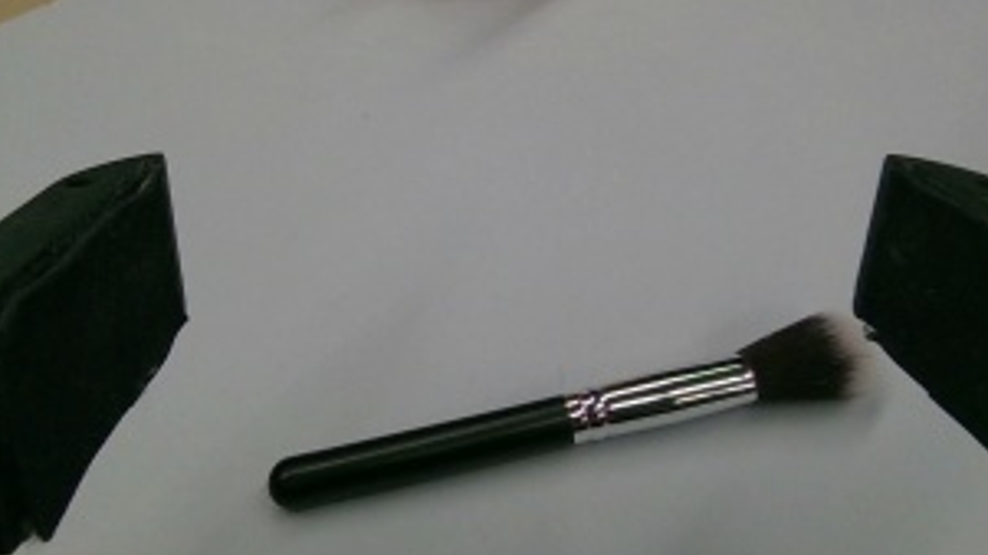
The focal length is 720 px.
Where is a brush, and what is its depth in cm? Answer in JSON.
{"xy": [795, 369], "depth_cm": 17.8}
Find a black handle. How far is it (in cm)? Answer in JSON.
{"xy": [346, 471], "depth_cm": 17.0}
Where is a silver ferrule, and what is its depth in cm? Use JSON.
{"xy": [681, 395], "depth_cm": 17.5}
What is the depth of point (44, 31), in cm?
36.6
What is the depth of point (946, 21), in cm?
28.9
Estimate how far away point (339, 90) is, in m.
0.298
